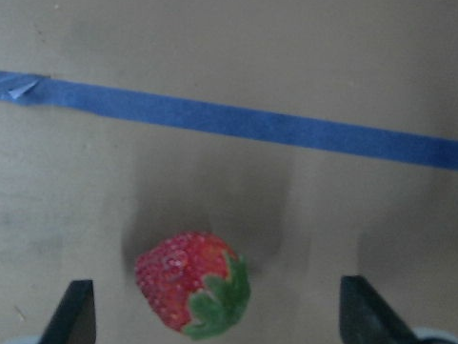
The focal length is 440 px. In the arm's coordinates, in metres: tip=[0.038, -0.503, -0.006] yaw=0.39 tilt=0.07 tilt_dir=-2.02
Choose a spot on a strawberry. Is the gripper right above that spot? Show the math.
Strawberry: pixel (191, 278)
Where the gripper would land: (215, 292)
Error right in the image ≈ -0.007 m
Error up in the image ≈ 0.019 m
Image right, in the arm's axes = (cos(yaw), sin(yaw)) = (cos(0.39), sin(0.39)) = (0.925, 0.380)
Image up, in the arm's axes = (-sin(yaw), cos(yaw)) = (-0.380, 0.925)
Move = error right × image right + error up × image up = -0.007 × (0.925, 0.380) + 0.019 × (-0.380, 0.925) = (-0.014, 0.015) m
New position = tip + move = (0.038, -0.503) + (-0.014, 0.015) = (0.024, -0.488) m
Length of the move = √((-0.014)² + 0.015²) = 0.021 m
Lined up (within 0.02 m)? 0.021 ≥ 0.02, so no
